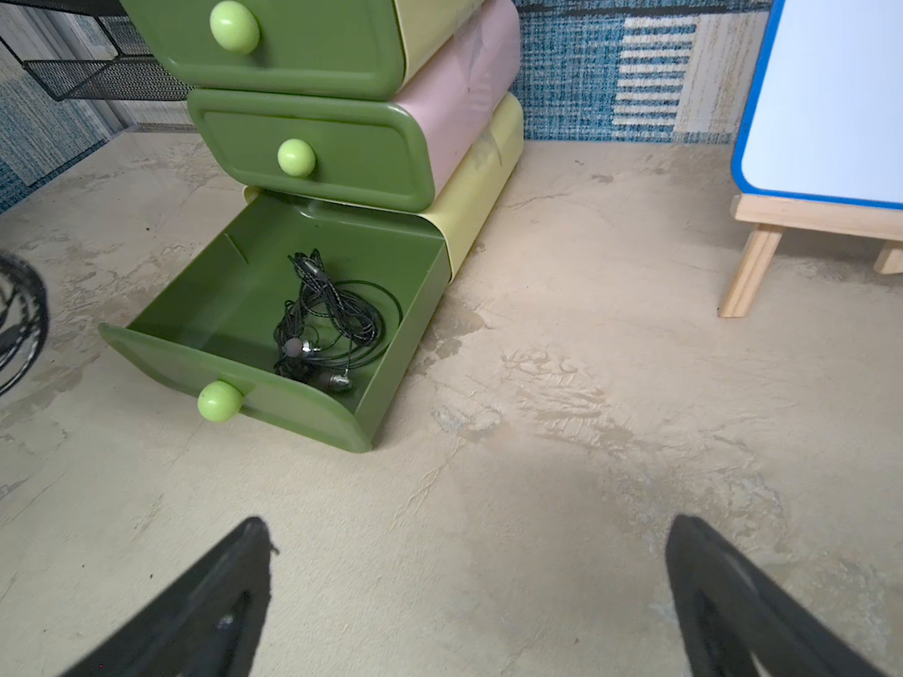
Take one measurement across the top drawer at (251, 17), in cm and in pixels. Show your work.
Physical span ≈ 21.6 cm
Endpoints: (130, 17), (467, 17)
Span in pixels = 467 − 130 = 337 px
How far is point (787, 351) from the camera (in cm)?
28.5
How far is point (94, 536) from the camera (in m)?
0.26
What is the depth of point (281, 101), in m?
0.28
